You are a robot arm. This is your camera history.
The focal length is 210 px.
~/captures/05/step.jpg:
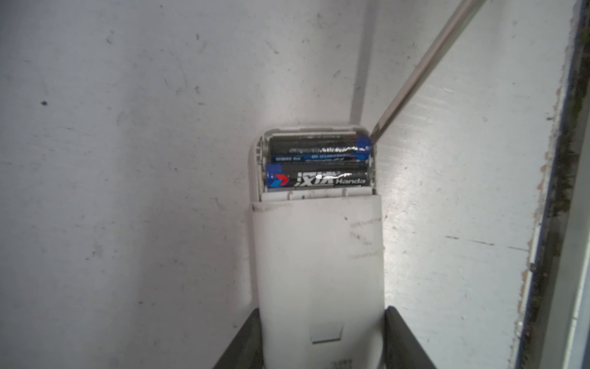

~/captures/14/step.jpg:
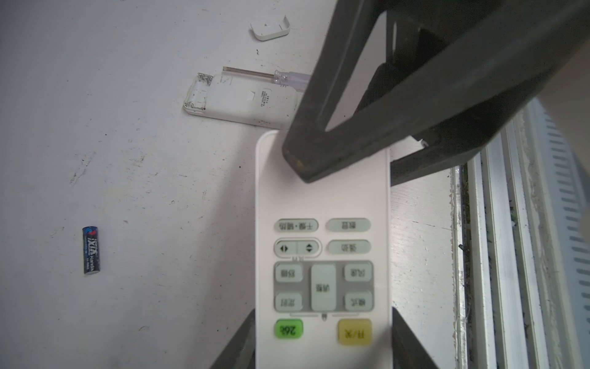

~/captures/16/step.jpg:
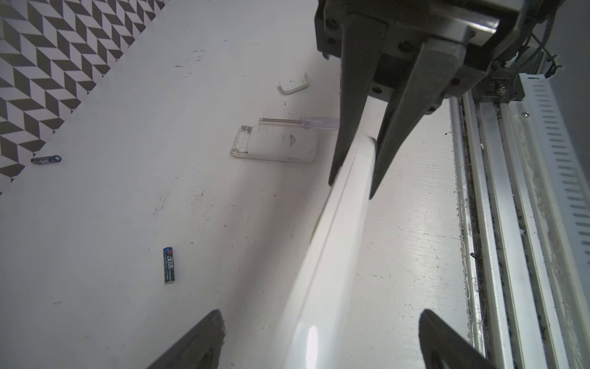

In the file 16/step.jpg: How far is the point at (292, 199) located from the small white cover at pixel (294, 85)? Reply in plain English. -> About 0.221 metres.
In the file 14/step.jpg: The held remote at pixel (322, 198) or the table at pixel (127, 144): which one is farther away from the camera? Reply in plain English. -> That's the table.
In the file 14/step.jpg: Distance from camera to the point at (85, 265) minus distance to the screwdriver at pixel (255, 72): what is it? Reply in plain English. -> I'd say -0.087 metres.
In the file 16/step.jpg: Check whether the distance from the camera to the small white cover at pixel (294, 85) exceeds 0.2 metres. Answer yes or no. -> yes
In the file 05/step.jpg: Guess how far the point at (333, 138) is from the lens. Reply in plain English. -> 0.080 metres from the camera.
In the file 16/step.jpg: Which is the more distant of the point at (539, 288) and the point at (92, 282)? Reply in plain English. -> The point at (92, 282), I'd say.
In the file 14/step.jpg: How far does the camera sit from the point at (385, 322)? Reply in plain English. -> Maybe 0.076 metres.
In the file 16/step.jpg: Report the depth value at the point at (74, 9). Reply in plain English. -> Roughly 0.402 metres.
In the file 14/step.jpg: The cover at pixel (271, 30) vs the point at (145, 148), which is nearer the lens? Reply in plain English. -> That would be the point at (145, 148).
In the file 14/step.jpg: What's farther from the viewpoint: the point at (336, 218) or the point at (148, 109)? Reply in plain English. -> The point at (148, 109) lies farther out.
